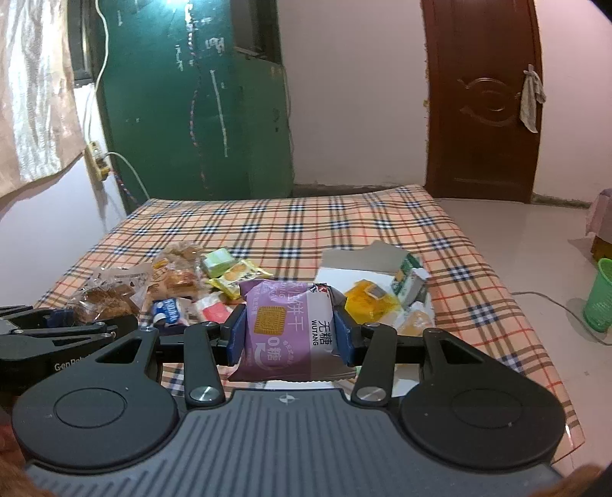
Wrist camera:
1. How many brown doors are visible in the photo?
One brown door.
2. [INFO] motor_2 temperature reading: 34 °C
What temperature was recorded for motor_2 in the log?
The recorded temperature for motor_2 was 34 °C.
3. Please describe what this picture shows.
A black gripper holds a purple packet in front of a table covered with a plaid cloth and assorted packaged goods, in a room with pale walls and a brown door.
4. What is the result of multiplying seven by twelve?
Seven multiplied by twelve is eighty-four.
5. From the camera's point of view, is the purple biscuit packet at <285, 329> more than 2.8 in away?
yes
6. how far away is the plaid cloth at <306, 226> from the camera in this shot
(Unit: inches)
approx. 24.1 in
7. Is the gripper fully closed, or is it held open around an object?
Held open around an object.
